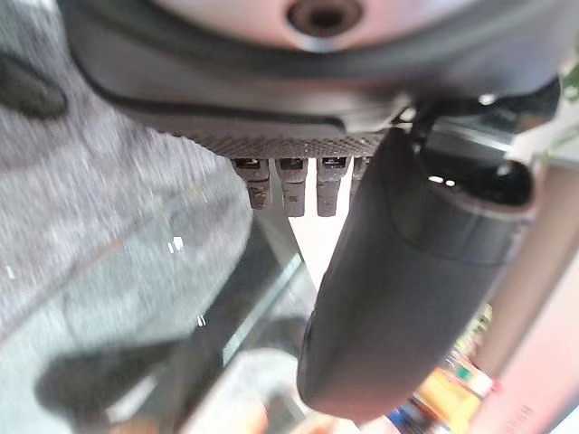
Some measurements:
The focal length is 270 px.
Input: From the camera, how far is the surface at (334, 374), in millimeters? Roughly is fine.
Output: 79
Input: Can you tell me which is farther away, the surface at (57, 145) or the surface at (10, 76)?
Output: surface at (57, 145)
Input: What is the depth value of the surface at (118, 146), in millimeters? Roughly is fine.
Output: 498
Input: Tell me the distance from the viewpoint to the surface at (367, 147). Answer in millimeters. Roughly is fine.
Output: 77
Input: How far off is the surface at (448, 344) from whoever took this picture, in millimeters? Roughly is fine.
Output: 66
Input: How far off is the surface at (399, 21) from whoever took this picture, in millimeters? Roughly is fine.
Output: 39
